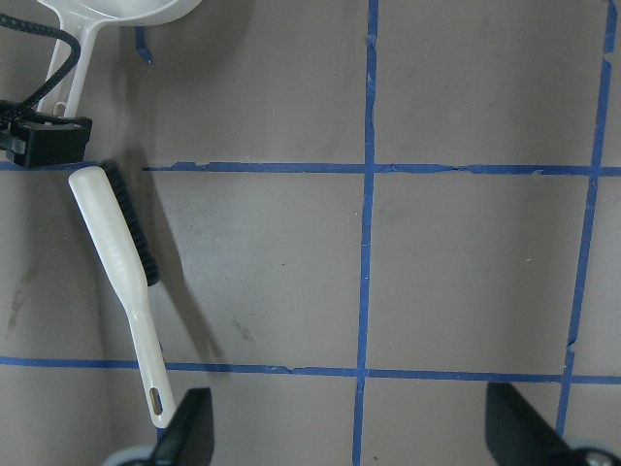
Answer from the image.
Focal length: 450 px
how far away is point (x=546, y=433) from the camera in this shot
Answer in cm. 11.3cm
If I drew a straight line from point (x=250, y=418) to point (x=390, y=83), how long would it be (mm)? 423mm
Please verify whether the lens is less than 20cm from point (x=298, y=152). No
